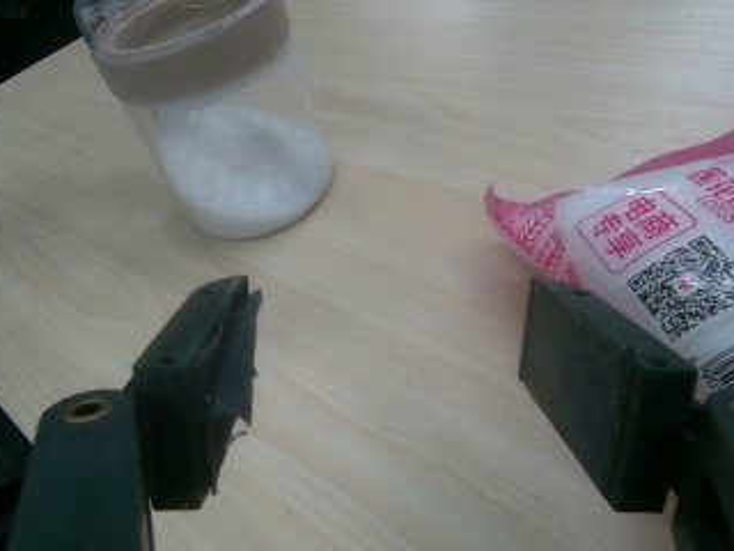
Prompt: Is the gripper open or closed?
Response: The gripper is open, with a wide gap between its two jaws.

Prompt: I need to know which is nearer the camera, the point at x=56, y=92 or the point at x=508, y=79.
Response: The point at x=508, y=79

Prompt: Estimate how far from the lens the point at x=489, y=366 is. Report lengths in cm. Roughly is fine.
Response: 17 centimetres

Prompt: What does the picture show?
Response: Two dark gripper jaws above a light wood-grain table, with a clear container of white granular material at the upper left and a pink and white printed bag at the right.

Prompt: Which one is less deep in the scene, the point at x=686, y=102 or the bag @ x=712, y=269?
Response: The bag @ x=712, y=269

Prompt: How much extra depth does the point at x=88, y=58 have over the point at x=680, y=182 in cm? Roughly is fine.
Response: 33 centimetres

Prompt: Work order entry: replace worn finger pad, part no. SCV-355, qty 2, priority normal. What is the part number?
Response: SCV-355

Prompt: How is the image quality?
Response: The image is somewhat soft and grainy, with fairly dim, muted lighting.

